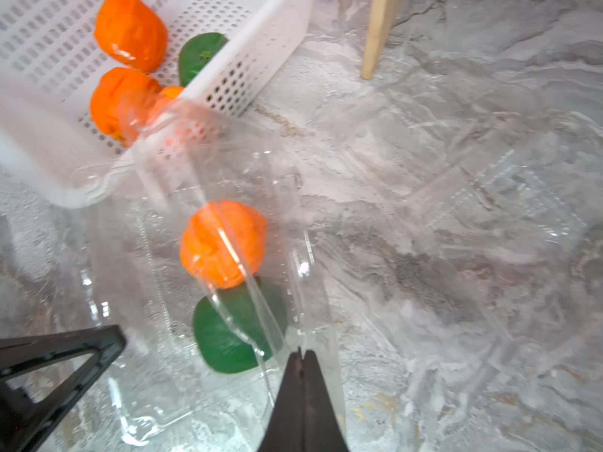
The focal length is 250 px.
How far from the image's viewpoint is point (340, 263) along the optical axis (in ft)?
0.838

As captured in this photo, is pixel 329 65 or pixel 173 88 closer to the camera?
pixel 173 88

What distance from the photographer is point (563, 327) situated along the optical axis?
8.90 inches

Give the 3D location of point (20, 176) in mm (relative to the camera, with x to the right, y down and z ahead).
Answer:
(-207, -34, 183)

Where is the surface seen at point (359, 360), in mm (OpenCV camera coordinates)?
(52, 113, 231)

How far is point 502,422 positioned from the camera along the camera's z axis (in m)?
0.212

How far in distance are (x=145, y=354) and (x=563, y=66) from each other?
54.2 centimetres

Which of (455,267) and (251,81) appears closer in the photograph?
(455,267)

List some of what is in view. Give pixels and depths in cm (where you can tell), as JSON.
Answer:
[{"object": "white perforated basket", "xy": [35, 136]}, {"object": "green fruit", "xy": [235, 332], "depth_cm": 18.2}]

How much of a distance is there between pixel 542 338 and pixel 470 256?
8.2 centimetres

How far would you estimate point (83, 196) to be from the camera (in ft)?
0.576

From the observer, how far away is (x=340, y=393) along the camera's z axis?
0.226 meters

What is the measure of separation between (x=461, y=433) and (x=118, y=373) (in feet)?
1.012

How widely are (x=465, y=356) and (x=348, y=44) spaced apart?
1.158 ft

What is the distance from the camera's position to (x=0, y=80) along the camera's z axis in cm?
25.0

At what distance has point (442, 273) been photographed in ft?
0.806

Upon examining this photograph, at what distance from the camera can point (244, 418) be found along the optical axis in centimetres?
22.6

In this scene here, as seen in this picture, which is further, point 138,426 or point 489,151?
point 489,151
